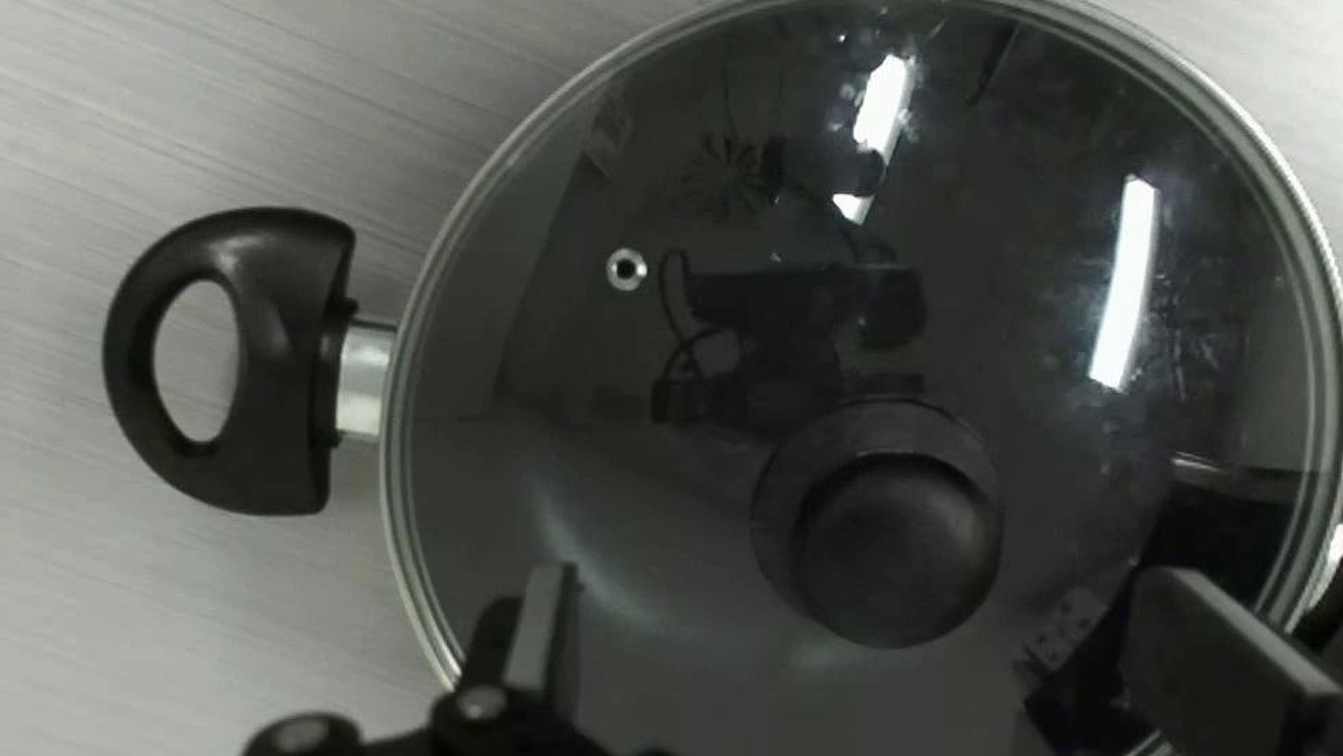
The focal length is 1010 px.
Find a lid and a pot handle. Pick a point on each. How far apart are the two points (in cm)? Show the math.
Lid: at (874, 358), depth ≈ 25.5 cm
Pot handle: at (270, 252), depth ≈ 26.1 cm
Offset across the image ≈ 15.8 cm
Depth offset = 26.1 − 25.5 = 0.6 cm
Straight-line distance = √(offset across the image² + depth offset²) = √(15.8² + 0.6²) = 15.8 cm
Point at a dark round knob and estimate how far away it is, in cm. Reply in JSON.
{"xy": [899, 527], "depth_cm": 23.2}
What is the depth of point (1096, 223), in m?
0.243
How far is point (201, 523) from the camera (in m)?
0.397
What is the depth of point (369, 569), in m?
0.401
